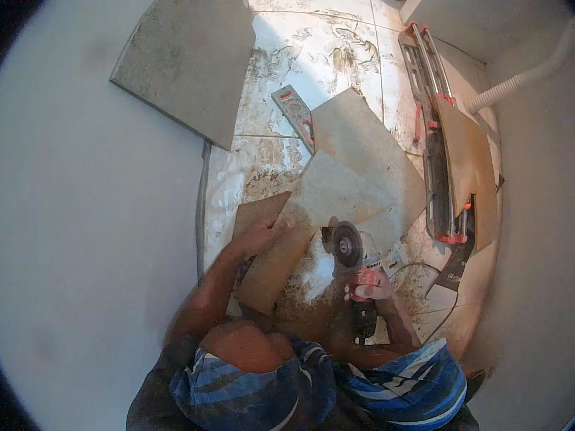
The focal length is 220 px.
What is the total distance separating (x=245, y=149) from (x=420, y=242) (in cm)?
55.5

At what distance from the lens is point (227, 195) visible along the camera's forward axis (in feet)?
1.803

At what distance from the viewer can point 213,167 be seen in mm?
545

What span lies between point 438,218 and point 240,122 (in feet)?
2.087

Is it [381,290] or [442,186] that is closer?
[381,290]

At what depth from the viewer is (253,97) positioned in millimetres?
542

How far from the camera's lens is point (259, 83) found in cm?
53.7

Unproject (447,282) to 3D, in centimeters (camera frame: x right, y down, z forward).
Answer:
(51.8, 22.0, 55.8)

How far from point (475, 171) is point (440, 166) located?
12.1 cm

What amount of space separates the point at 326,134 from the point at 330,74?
0.211 metres

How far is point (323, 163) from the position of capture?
49.7 cm

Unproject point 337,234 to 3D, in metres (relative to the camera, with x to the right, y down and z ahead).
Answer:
(0.099, 0.038, 0.429)

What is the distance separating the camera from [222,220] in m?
0.559

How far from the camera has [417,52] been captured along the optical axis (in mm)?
505

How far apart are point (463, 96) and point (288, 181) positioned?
0.735 meters

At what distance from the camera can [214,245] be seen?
0.564 metres

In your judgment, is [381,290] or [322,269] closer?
[381,290]

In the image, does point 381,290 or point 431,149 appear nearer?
point 381,290

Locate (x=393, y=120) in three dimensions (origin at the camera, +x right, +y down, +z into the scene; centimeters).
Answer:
(29.8, -27.4, 54.0)

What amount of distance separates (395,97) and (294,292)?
2.089 feet

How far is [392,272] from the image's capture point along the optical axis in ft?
1.760
